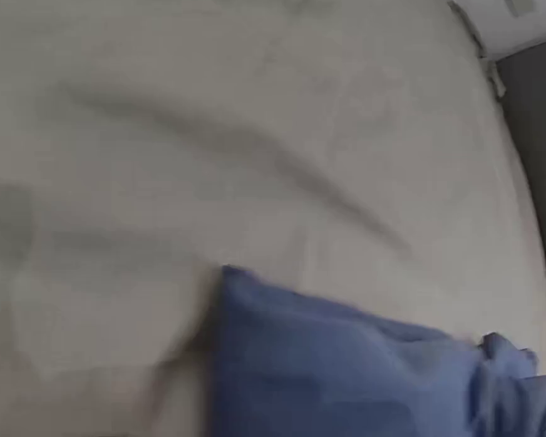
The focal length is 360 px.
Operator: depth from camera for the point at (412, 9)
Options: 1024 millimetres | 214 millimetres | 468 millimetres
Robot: 468 millimetres
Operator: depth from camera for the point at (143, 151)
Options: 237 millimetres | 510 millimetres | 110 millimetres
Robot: 110 millimetres
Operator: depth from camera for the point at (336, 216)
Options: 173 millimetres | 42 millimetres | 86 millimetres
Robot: 173 millimetres
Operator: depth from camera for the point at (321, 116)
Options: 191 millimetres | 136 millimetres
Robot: 191 millimetres
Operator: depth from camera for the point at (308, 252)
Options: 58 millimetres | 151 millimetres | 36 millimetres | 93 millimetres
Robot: 151 millimetres
